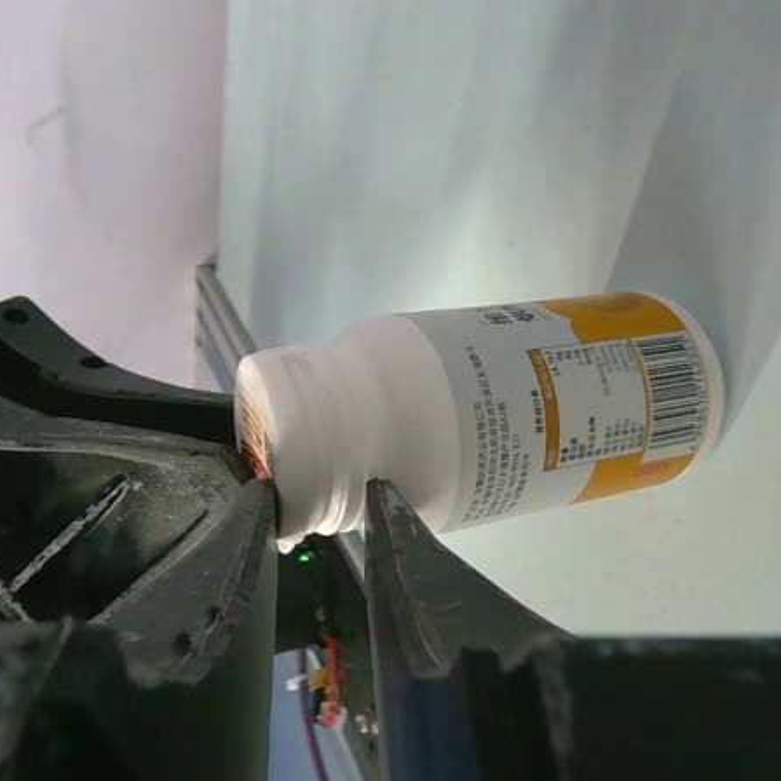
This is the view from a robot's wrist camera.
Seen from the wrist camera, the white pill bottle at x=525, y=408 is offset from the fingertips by 0.041 metres right.
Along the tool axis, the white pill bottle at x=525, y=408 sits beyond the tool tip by 0.016 metres.
